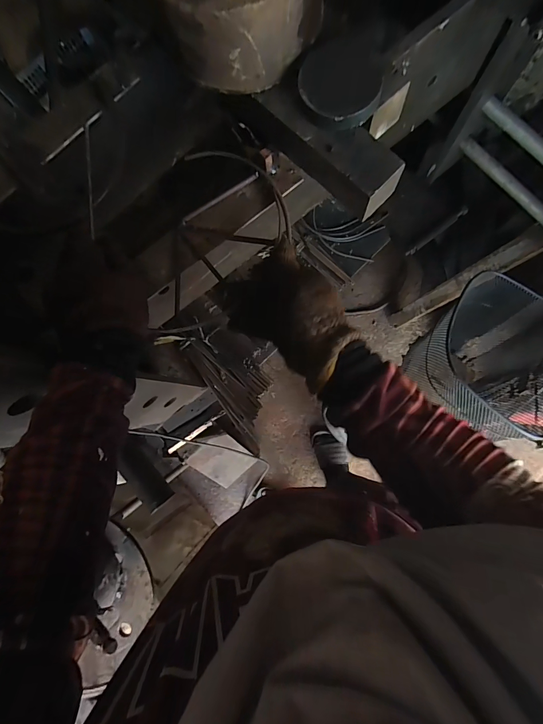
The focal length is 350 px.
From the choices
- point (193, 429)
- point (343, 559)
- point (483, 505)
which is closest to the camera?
point (343, 559)

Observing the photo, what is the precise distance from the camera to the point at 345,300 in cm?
129.5

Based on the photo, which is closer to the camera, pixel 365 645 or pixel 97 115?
pixel 365 645

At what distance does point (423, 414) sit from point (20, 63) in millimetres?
1775

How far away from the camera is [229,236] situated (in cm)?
39.0

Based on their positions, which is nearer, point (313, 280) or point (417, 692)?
point (417, 692)

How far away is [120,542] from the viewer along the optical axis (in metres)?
0.476

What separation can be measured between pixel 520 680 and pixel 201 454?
40.59 inches

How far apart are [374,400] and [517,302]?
0.844 metres

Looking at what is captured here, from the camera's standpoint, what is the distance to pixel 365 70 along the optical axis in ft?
1.074

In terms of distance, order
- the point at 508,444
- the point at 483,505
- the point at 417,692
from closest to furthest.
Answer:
the point at 417,692 < the point at 483,505 < the point at 508,444

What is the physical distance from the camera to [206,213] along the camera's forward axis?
0.395 metres

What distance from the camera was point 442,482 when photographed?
0.963 ft

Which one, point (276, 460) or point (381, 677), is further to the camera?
point (276, 460)

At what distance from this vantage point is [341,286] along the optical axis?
945 mm

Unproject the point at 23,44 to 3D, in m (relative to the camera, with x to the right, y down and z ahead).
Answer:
(-0.863, -1.102, 1.213)

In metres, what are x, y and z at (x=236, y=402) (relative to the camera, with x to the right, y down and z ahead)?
(-0.092, 0.107, 0.922)

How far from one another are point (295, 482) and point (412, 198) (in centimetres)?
99.4

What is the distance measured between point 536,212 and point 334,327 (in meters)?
0.649

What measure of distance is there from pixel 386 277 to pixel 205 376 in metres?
0.773

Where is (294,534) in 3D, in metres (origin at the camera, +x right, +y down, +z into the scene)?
(0.021, 0.162, 0.328)

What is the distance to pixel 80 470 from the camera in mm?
278

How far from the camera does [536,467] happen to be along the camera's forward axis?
1.232 metres
